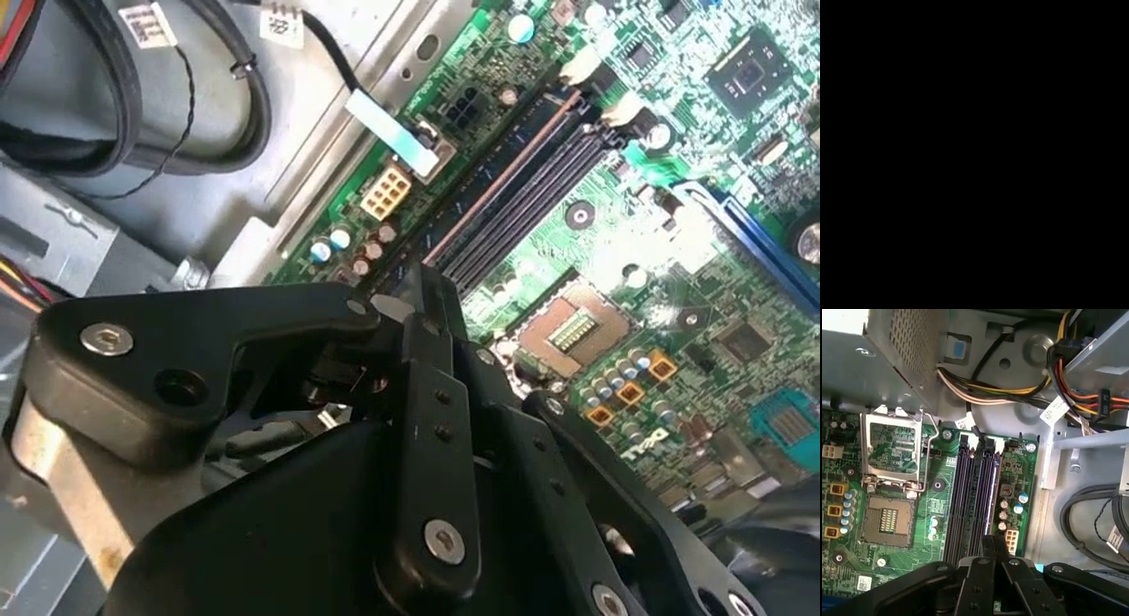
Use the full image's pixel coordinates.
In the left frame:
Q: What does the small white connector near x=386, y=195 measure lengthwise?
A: 20mm
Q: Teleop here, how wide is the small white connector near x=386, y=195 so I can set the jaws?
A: 12mm
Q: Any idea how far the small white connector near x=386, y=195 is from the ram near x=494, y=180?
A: 43mm
